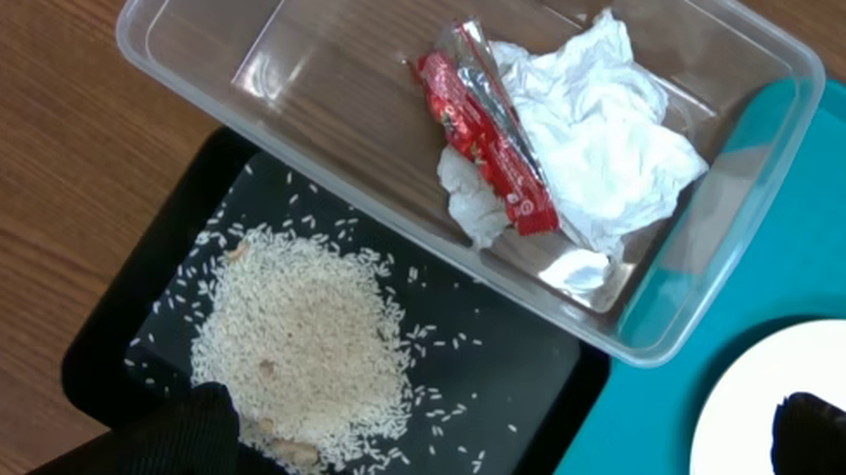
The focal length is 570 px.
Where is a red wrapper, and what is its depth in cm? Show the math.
Location: (458, 70)
Endpoints: (442, 38), (525, 234)
Apparent size = √((525 - 442)² + (234 - 38)²) = 213 px
Actual size ≈ 12.3 cm
Distance from the camera = focal length · actual size / apparent size = 570 · 12.3 / 213 = 32.9 cm
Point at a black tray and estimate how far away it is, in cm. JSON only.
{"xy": [534, 373], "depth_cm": 36.3}
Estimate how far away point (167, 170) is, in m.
0.359
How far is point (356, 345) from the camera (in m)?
0.355
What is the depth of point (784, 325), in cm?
37.4
